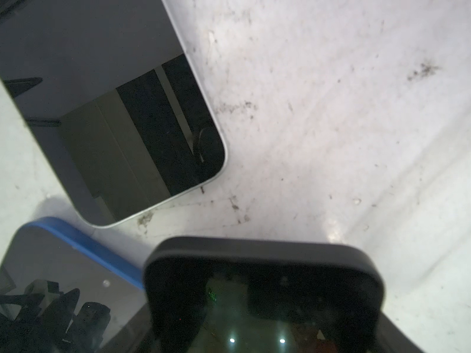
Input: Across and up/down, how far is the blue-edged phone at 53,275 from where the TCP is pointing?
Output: left by 3.7 inches; up by 0.3 inches
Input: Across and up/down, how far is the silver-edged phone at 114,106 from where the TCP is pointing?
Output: left by 2.3 inches; up by 2.9 inches
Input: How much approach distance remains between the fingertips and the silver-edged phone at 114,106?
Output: 0.9 inches
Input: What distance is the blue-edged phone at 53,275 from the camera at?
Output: 3.6 inches
